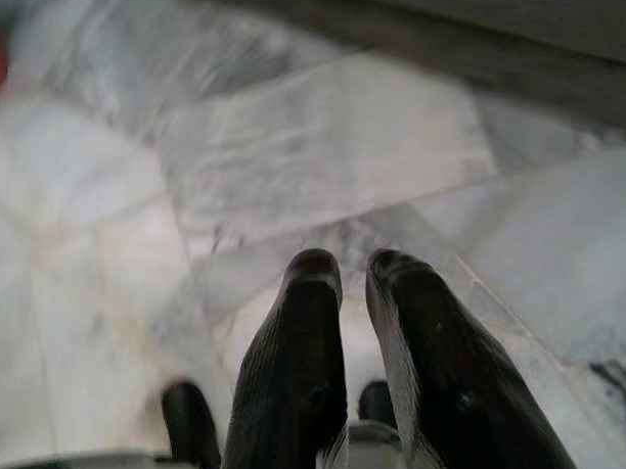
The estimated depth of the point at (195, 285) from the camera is 27.9in.
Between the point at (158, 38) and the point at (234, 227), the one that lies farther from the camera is the point at (158, 38).
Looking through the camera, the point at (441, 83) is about 29.9in away.
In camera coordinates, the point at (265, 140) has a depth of 29.7in.
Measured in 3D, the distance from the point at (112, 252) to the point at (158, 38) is 18.1in.
